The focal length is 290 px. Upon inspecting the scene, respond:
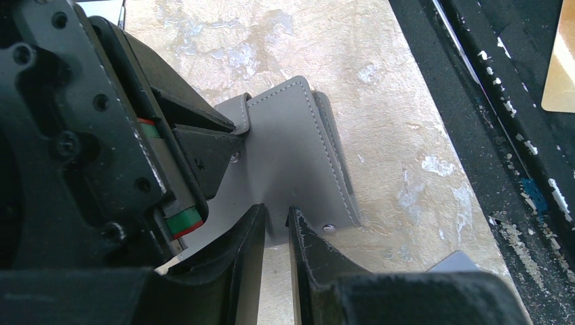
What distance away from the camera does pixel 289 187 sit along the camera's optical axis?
150 mm

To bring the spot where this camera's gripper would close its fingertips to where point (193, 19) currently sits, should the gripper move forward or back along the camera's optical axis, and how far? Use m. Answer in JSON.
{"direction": "forward", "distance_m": 0.046}

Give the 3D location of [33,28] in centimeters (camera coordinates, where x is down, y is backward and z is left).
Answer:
(-3.2, -6.9, 6.2)

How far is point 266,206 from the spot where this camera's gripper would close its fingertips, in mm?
8

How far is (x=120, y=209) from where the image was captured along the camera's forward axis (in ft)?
0.240

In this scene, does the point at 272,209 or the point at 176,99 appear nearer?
the point at 176,99

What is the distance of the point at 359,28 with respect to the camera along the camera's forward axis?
157mm

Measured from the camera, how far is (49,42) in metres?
0.069

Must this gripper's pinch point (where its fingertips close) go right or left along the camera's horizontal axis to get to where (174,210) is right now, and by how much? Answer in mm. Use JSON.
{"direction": "left", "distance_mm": 23}

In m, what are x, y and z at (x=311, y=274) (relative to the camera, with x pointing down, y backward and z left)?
(0.025, -0.066, -0.004)

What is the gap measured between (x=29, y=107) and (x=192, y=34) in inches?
5.81

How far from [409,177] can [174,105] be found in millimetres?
111

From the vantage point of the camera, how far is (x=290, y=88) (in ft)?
0.490

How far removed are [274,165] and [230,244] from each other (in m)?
0.066

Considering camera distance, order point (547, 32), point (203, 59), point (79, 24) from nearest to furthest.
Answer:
point (79, 24) → point (547, 32) → point (203, 59)

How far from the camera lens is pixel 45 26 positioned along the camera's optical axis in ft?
0.225

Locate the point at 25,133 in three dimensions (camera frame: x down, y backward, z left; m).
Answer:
(-0.007, -0.066, 0.061)

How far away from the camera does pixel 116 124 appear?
0.071 metres

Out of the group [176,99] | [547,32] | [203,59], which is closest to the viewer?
[176,99]

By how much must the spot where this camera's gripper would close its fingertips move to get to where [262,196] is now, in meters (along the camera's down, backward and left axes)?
(-0.008, -0.006, 0.008)

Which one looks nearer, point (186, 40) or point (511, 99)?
point (511, 99)

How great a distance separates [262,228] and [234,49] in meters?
0.117

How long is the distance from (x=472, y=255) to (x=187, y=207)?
12.7cm

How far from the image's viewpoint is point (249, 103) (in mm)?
157

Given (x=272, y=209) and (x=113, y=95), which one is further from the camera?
(x=272, y=209)

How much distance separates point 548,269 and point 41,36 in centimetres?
21.0

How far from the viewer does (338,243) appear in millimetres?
153
